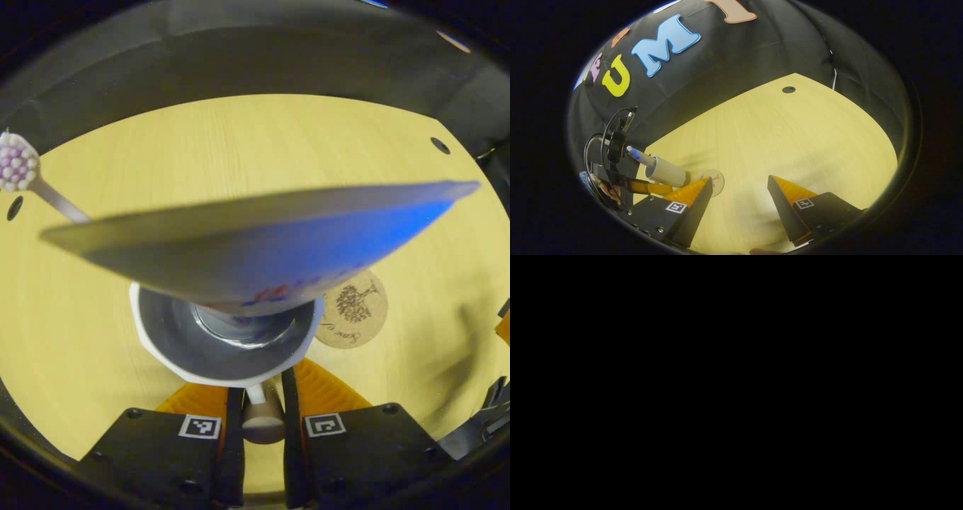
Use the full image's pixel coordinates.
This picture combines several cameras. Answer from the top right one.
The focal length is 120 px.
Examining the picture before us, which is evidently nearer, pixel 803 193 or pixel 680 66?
pixel 803 193

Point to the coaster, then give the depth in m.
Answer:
[717, 180], 0.257 m

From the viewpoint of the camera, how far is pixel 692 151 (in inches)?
15.45

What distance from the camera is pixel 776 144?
0.262 m

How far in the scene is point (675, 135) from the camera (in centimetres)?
57.0

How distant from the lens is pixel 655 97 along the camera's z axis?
0.493 meters

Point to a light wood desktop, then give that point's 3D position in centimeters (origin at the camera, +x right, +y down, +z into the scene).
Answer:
(793, 141), at (13.2, 3.0, 24.5)

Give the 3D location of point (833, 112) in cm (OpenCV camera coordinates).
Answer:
(27.0, -5.8, 23.0)

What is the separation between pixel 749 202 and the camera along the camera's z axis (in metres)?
0.188

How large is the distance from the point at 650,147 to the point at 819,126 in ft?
3.173

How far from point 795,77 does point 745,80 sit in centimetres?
24.5

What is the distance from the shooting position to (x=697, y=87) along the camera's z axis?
19.24 inches

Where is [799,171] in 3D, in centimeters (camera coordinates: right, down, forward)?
(12.5, 9.2, 19.1)

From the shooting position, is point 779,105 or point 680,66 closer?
point 779,105

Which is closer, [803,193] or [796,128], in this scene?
[803,193]

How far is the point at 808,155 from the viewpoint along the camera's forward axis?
0.665 feet

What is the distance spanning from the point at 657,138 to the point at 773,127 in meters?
0.799

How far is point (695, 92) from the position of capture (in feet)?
1.660

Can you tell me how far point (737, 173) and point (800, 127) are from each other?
0.679 ft
